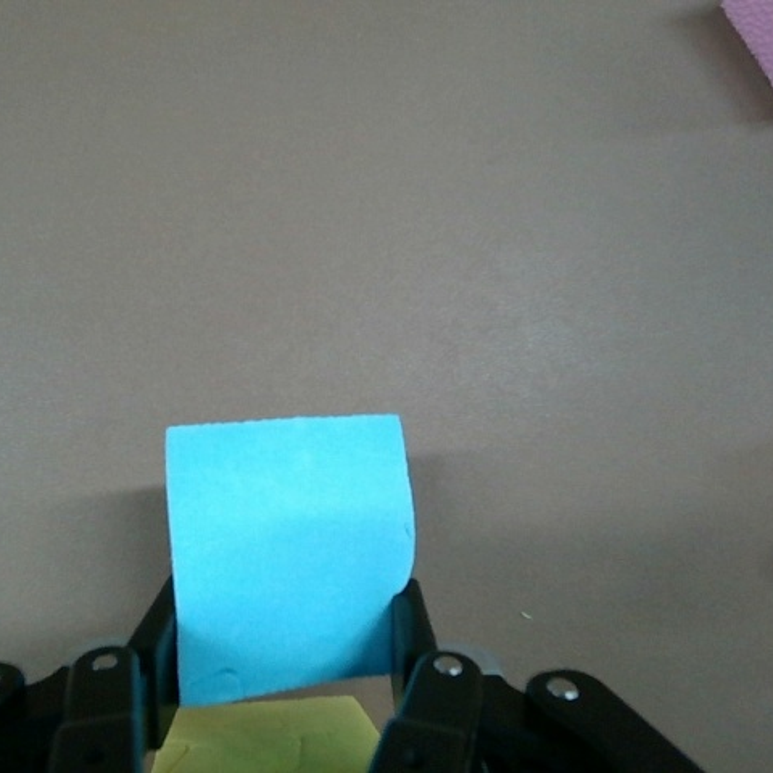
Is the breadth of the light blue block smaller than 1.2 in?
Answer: No.
